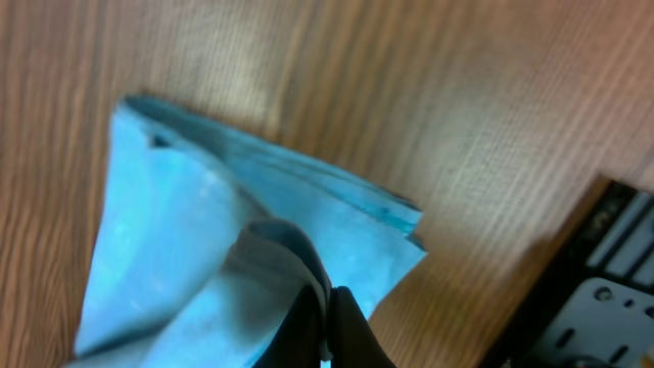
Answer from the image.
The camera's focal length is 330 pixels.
the point at <649, 93> z distance from camera = 0.180 meters
true distance the point at <541, 16> to the point at <66, 106> = 0.250 meters
distance camera to the point at <541, 16> = 0.165 meters
